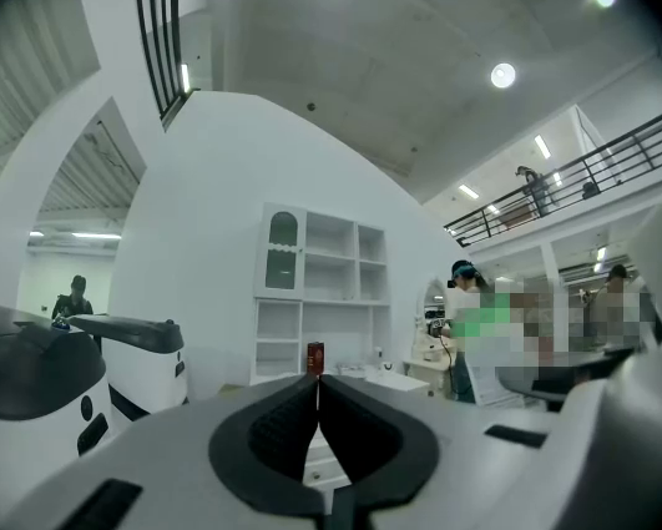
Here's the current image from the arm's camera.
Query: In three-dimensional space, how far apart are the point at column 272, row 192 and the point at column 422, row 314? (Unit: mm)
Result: It's about 1891mm.
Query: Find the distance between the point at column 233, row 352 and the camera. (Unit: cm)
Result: I'd say 114.1cm.
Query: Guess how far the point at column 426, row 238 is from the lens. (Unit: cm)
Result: The point at column 426, row 238 sits about 223.7cm away.
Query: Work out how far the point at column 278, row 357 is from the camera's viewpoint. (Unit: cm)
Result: Close to 123.6cm.
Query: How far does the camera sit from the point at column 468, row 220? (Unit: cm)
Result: About 489.7cm.
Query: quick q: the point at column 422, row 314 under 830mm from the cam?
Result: no
